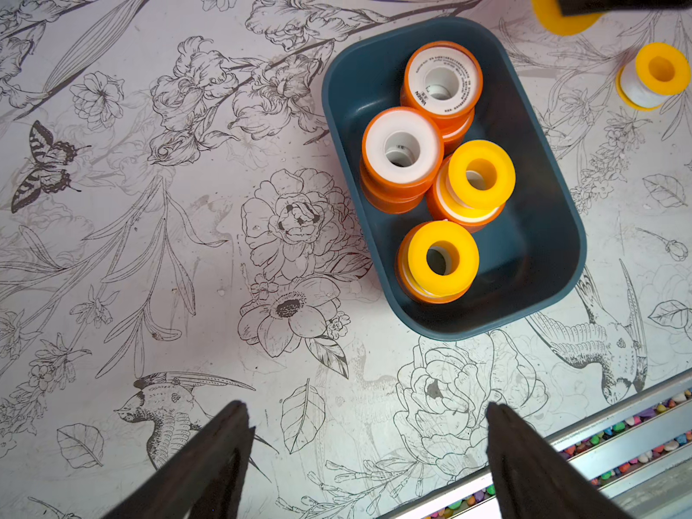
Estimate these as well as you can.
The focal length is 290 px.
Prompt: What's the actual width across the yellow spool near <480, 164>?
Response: approximately 5.9 cm

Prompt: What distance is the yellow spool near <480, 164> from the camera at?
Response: approximately 25.9 cm

